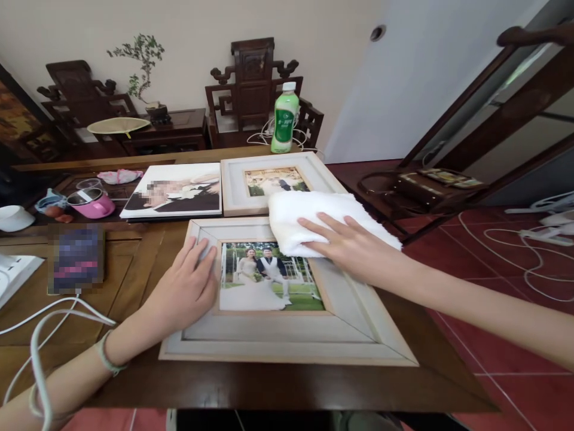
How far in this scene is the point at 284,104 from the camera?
1.719 ft

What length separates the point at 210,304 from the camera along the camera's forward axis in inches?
8.45

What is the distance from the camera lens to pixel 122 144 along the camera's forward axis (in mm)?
829

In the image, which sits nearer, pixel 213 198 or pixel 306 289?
pixel 306 289

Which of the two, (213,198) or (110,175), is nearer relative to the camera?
(213,198)

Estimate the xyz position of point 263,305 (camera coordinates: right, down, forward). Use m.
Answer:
(-0.030, 0.156, 0.249)

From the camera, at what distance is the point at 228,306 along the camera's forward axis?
0.780 ft

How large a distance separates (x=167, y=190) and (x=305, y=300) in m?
0.380

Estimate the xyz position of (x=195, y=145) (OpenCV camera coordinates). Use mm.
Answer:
(-497, -519, 985)

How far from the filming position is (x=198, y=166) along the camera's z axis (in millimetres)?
468

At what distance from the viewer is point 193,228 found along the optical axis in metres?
0.312

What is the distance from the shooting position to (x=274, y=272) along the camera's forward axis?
291 mm

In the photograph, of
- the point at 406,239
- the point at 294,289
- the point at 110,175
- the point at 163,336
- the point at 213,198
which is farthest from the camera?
the point at 406,239

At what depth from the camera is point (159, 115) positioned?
2.968ft

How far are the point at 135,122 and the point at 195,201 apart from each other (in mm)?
1007

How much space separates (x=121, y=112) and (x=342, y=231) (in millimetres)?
1619

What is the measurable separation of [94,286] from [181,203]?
0.243m

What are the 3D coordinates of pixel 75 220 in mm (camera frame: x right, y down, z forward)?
(-553, 14, 373)

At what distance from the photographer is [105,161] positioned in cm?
55.5

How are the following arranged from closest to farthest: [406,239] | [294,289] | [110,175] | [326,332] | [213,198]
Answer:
[326,332], [294,289], [213,198], [110,175], [406,239]

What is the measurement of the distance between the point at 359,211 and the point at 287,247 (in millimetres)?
164

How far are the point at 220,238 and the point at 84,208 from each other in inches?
14.10

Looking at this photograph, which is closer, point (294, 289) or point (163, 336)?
point (163, 336)
